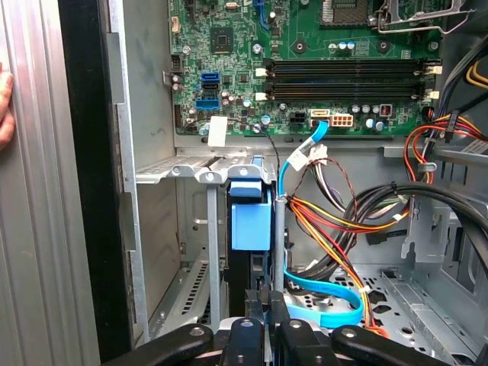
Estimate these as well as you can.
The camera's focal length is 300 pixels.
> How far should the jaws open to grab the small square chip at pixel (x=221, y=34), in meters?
0.021
